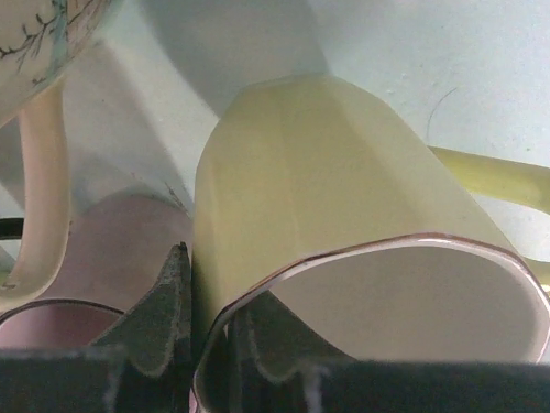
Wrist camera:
<question>i need the depth for pixel (494, 47)</question>
<answer>20.1 centimetres</answer>
<question>What distance is pixel (330, 176) from the camera at?</question>
<answer>11.0 centimetres</answer>
<question>Depth to pixel (189, 194), please.</question>
<answer>23.4 centimetres</answer>
<question>Pixel (9, 197) or pixel (241, 214): which one is nearer the camera?</question>
<answer>pixel (241, 214)</answer>
